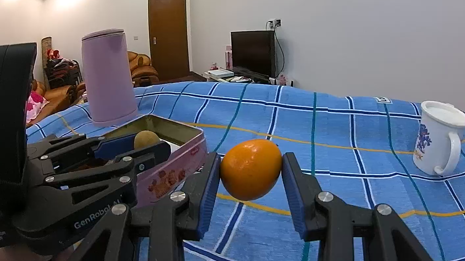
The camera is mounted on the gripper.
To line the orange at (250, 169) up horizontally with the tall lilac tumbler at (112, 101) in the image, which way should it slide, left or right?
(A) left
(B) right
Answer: A
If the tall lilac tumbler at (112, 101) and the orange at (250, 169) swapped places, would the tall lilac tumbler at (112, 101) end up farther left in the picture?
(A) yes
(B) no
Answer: B
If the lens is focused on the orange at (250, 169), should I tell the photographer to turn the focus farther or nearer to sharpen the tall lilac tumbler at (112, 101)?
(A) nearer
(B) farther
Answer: B
